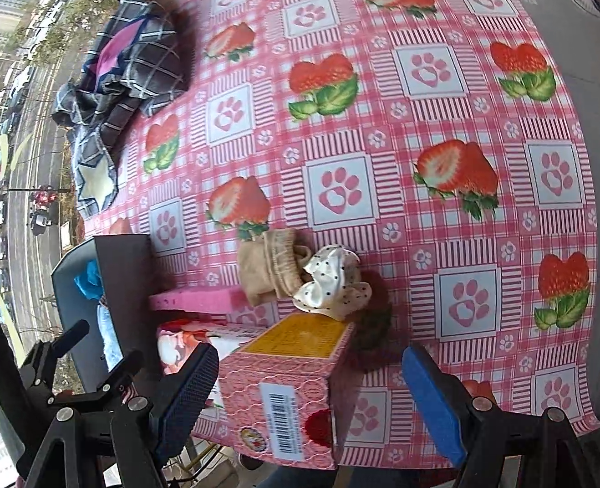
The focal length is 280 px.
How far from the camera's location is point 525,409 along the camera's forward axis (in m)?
0.198

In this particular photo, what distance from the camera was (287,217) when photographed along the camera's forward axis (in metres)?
0.300

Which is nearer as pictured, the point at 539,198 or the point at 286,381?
the point at 286,381

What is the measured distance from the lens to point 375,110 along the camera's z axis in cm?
26.4

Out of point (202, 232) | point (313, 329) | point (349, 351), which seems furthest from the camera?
point (202, 232)

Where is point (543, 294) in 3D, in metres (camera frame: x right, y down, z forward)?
(0.253, 0.045, 0.206)

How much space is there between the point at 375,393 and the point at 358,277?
14.5 cm

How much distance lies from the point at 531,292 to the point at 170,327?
0.406 m

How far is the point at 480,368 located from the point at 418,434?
10.0 cm

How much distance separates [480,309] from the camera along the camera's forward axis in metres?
0.234

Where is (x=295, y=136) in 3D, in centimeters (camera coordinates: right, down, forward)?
(-0.6, -11.9, 29.4)

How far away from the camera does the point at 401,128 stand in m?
0.256

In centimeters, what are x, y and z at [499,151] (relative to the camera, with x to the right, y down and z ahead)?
(20.0, -10.0, 22.1)

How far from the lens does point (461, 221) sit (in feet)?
0.785

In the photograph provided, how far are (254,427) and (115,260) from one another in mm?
281

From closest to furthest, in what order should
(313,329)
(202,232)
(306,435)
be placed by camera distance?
(306,435)
(313,329)
(202,232)

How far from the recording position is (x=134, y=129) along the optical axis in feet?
1.267

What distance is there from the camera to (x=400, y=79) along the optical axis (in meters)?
0.252

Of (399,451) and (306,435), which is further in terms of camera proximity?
(399,451)

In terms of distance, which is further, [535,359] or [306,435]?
[535,359]

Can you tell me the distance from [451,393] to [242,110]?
343 millimetres

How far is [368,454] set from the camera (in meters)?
0.240

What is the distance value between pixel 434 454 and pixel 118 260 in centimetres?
44.2
